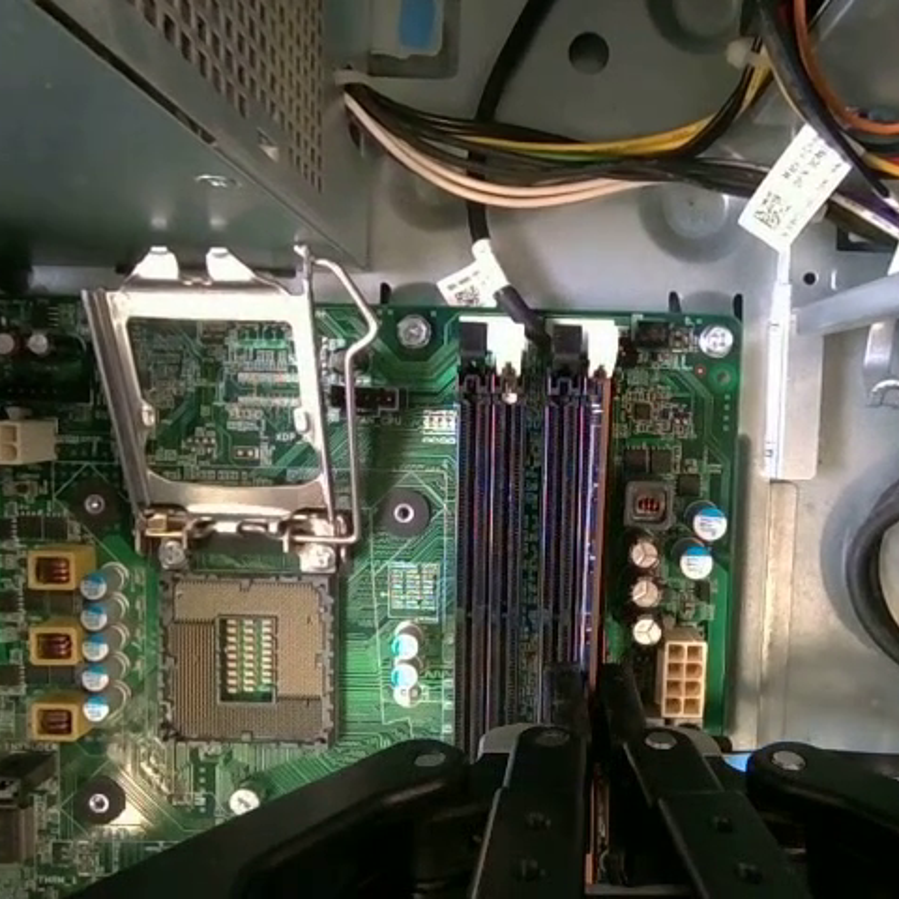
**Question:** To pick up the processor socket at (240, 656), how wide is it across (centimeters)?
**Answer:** Just about 4.0 cm.

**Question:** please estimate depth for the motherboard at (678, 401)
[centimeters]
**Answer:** About 17.9 cm.

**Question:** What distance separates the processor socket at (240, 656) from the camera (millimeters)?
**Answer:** Around 181 mm.

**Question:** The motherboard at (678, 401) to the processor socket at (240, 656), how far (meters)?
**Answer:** About 0.124 m apart.

